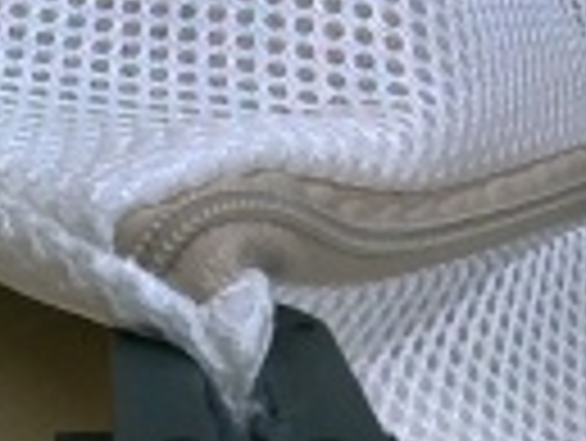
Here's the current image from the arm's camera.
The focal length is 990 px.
Verify: the surface at <111, 234> has smaller depth from the camera than the surface at <456, 138>. Answer: Yep.
Find the distance between the surface at <143, 52> and the camera. Answer: Approx. 14.2 centimeters.
The surface at <88, 425> and the surface at <120, 161>: distance? Answer: Approx. 9.2 centimeters.
depth of the surface at <120, 161> Answer: Approx. 11.9 centimeters.
Please report the distance between the lens and the surface at <161, 265>. Answer: Approx. 11.5 centimeters.
Who's farther from the camera here, the surface at <88, 425> or the surface at <29, 261>? Answer: The surface at <88, 425>.
